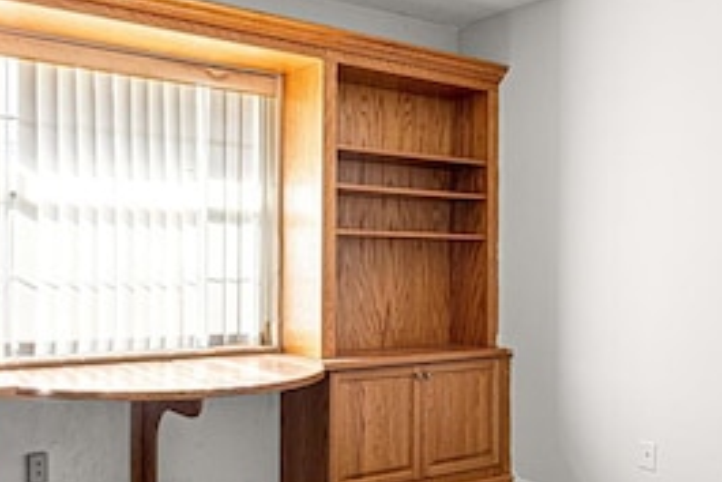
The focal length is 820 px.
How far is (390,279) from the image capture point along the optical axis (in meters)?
4.26

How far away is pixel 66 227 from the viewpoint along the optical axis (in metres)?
3.22

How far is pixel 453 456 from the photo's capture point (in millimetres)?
3974

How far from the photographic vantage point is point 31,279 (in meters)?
3.14

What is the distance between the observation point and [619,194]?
388 cm

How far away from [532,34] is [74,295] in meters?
2.61

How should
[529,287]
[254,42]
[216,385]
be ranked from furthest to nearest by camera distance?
[529,287] → [254,42] → [216,385]

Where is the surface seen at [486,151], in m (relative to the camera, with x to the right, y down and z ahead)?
(0.63, -0.47, 4.34)

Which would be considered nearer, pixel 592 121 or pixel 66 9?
pixel 66 9

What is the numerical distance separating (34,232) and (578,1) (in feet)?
9.04

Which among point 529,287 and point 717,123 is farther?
point 529,287

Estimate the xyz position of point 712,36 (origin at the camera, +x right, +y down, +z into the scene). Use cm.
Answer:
(143, -84, 355)

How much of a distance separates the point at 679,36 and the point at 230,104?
6.49 feet

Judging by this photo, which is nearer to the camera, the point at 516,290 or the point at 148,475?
the point at 148,475

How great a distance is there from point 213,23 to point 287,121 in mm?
732

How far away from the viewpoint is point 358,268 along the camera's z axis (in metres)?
4.13

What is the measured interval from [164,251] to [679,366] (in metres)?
2.27

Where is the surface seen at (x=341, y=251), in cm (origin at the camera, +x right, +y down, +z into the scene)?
(-11, 6, 407)

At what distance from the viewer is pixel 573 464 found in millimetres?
4000

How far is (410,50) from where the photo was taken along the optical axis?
13.0ft

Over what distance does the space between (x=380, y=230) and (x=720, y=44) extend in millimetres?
1707

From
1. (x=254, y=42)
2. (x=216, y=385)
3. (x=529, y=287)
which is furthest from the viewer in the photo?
(x=529, y=287)

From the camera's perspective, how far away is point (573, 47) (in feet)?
13.4
